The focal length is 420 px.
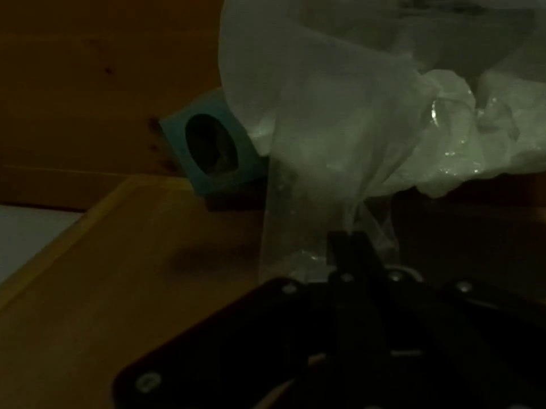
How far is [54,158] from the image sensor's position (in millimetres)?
758

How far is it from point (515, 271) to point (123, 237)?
0.47 meters

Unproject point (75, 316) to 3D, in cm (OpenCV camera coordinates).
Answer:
(-20.6, 11.7, 43.6)

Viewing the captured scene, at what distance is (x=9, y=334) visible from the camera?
419mm

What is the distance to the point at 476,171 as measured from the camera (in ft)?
0.84

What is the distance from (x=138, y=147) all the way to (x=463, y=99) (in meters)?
0.54

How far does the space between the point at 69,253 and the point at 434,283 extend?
44.0 cm

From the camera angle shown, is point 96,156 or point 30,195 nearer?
point 96,156

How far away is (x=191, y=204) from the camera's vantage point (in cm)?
62.0

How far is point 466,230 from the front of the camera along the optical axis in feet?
1.69

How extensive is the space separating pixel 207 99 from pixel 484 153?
1.125 feet

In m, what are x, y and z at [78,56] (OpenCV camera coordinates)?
(-0.297, -0.226, 0.639)

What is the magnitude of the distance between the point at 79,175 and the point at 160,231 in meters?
0.29

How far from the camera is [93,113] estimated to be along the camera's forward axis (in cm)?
68.3

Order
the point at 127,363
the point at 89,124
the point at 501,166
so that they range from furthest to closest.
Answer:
the point at 89,124 > the point at 127,363 > the point at 501,166

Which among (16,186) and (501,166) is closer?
(501,166)

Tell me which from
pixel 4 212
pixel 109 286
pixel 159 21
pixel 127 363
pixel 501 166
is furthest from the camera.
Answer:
pixel 4 212

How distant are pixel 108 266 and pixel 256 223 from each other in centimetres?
19.1

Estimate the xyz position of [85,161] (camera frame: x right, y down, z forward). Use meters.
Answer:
(-0.333, -0.076, 0.741)

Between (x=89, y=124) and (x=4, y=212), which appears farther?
(x=4, y=212)

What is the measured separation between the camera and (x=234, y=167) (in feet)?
1.79

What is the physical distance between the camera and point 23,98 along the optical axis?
71.0cm

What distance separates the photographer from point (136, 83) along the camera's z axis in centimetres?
63.3
